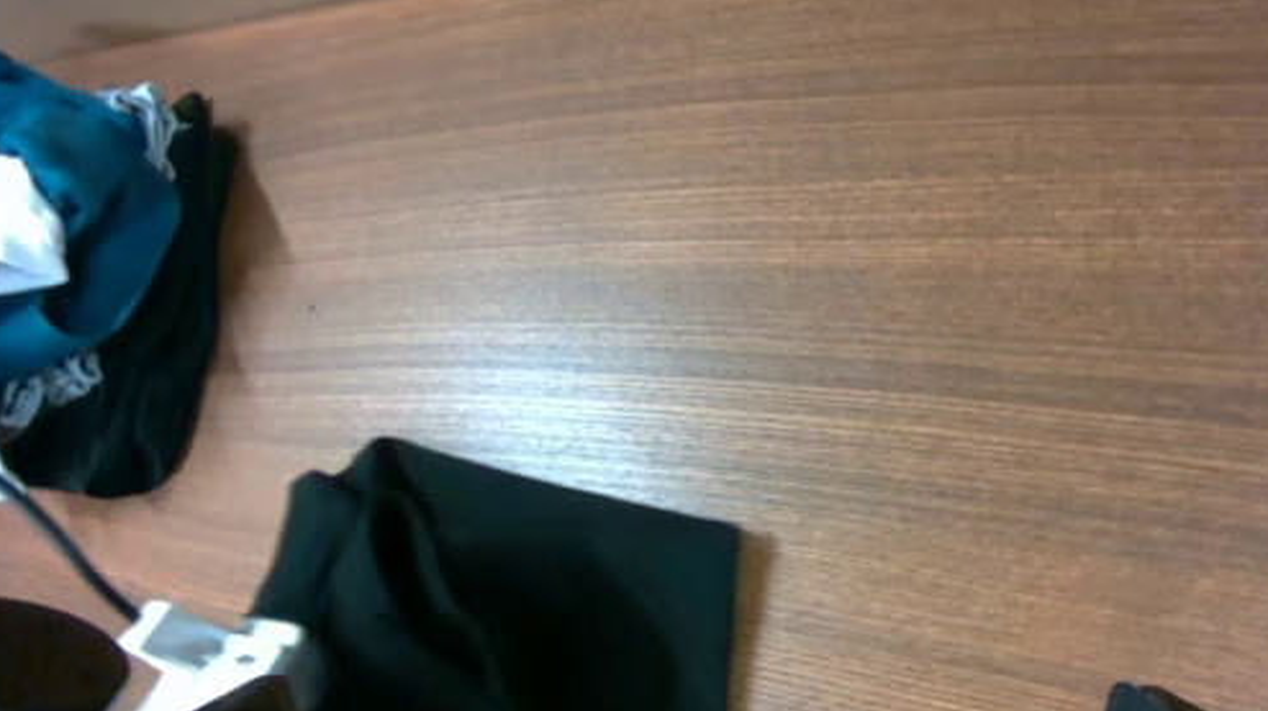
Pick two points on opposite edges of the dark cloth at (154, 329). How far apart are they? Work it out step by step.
Real span ≈ 21.0 cm
Edges: (74, 489), (230, 179)
Apparent span = sqrt((230 - 74)^2 + (489 - 179)^2) = 347 px
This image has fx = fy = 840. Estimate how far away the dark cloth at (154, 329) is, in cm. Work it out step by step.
Depth = focal length * real span / apparent span = 840 * 21.0 / 347 = 50.8 cm
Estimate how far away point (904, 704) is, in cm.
31.0
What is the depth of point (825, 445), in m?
0.343
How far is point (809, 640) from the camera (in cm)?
32.9
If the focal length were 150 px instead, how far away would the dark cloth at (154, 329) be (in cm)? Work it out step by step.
Depth = focal length * real span / apparent span = 150 * 21.0 / 347 = 9.1 cm
